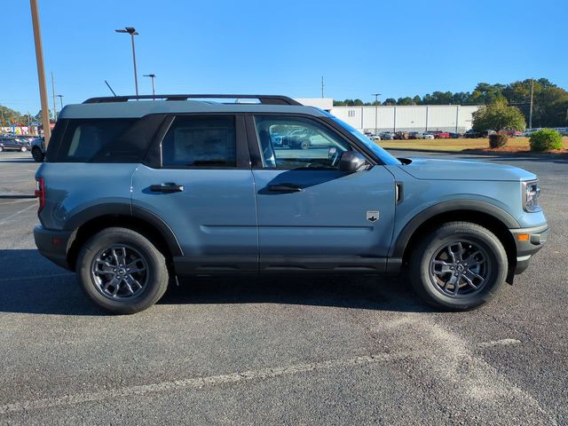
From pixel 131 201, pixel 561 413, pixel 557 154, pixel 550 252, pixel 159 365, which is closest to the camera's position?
pixel 561 413

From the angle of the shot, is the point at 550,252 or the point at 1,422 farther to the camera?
the point at 550,252

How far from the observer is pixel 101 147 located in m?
4.09

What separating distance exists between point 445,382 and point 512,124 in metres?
55.9

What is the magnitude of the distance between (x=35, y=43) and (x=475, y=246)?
1207cm

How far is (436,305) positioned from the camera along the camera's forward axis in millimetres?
4113

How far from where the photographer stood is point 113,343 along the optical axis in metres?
3.60

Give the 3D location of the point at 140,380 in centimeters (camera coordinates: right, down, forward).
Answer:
(-96, 112, 305)

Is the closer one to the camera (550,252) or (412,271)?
(412,271)

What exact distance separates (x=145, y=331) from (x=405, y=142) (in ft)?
215

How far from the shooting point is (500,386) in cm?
290

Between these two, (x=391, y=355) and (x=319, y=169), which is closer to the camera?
(x=391, y=355)

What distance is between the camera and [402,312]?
413 centimetres

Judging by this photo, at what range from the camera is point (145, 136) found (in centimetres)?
406

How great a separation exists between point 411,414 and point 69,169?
11.0ft

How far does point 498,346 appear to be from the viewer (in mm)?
3430

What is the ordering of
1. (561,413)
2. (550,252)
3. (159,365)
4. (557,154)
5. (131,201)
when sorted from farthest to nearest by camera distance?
(557,154), (550,252), (131,201), (159,365), (561,413)

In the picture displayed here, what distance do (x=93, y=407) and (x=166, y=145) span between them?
7.23ft

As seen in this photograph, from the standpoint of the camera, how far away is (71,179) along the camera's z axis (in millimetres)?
3992

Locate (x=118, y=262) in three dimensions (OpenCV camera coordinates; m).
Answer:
(-1.50, 0.45, 4.13)

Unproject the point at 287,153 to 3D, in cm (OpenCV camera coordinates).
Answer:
(3, -53, 407)

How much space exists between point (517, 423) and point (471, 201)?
74.6 inches

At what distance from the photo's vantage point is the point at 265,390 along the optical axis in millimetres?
2893
